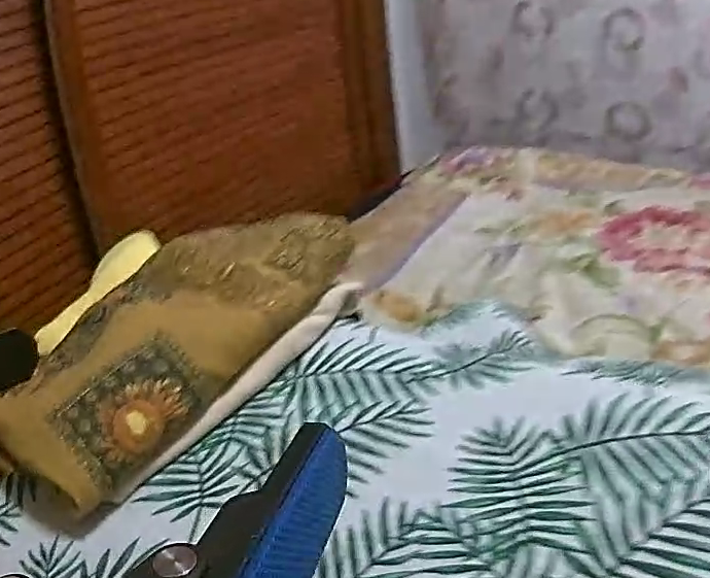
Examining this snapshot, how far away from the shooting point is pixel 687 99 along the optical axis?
174.4cm

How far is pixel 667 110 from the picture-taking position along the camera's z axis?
179.9 cm

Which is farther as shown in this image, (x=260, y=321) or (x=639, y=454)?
(x=260, y=321)

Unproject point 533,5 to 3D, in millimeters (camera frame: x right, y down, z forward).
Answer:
(550, -939, 1902)

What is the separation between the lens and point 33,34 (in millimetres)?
780

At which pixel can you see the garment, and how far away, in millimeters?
(194, 329), 436 millimeters

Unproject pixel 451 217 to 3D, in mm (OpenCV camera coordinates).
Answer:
(187, -139, 1237)

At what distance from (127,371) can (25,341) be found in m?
0.119

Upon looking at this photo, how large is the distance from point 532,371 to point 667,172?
1149 millimetres

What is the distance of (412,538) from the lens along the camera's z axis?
12.35 inches

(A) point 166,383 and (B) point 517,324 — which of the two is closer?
(A) point 166,383

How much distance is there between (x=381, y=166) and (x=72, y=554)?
4.075 feet

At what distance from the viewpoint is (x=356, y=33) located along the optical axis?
1314 mm

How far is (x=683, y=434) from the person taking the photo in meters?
0.327

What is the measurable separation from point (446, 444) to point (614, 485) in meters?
0.103

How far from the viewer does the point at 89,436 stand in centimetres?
35.9

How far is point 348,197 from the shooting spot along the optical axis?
1.402m
